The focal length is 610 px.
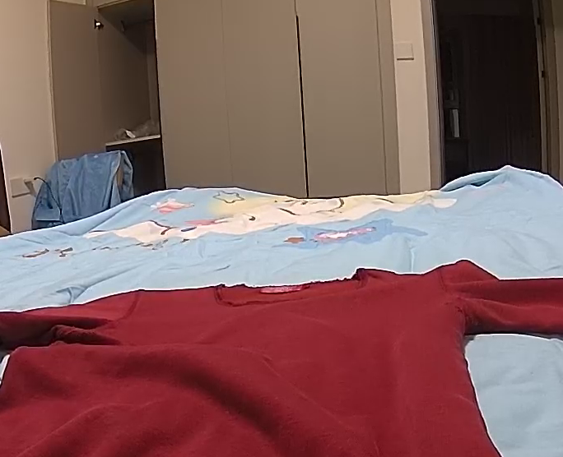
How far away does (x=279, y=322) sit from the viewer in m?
0.566

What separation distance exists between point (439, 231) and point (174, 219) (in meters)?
0.959

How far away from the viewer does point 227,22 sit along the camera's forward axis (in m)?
3.336

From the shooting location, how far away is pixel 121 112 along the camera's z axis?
3.891 meters

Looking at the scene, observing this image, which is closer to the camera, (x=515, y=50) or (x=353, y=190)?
(x=353, y=190)

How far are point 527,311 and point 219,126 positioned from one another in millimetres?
3006

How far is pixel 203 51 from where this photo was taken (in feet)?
11.127

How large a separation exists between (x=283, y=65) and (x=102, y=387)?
118.44 inches

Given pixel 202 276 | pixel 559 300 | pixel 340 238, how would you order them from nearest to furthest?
pixel 559 300, pixel 202 276, pixel 340 238

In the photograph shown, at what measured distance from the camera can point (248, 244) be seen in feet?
3.839

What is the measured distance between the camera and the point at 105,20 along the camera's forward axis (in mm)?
3718

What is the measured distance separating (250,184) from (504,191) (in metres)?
2.036

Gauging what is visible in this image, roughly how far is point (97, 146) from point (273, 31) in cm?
125.9

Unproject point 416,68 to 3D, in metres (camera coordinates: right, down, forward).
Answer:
(0.685, -0.872, 3.131)

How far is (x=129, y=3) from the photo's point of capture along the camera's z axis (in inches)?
139.93

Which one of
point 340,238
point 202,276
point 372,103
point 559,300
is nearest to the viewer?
point 559,300

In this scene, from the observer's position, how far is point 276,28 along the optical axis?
3.271 m

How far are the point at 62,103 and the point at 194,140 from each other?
0.801 meters

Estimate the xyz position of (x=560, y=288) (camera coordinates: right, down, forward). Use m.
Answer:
(0.278, 0.051, 0.566)

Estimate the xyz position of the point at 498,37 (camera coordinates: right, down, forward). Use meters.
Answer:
(1.637, -1.583, 4.469)

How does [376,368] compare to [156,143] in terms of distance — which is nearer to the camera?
[376,368]

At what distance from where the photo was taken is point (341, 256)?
36.32 inches

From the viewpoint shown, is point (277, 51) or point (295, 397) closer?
point (295, 397)
